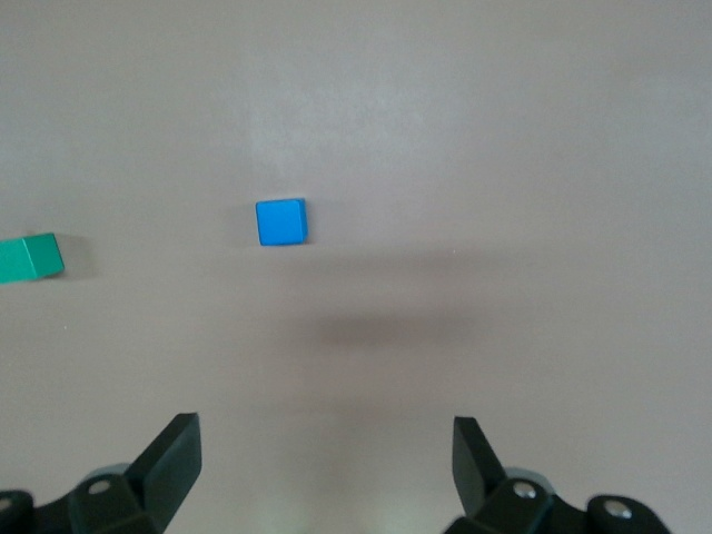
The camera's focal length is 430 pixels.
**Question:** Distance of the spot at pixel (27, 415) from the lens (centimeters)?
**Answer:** 59.3 cm.

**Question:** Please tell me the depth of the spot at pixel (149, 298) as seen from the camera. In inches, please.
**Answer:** 21.9 in.

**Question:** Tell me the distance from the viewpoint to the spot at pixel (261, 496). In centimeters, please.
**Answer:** 61.4 cm.

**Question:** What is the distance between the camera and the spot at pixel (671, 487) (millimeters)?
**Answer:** 600 mm.

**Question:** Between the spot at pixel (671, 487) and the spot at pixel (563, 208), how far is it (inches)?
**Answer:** 17.0 in.

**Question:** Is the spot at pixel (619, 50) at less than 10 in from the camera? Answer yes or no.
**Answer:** No.

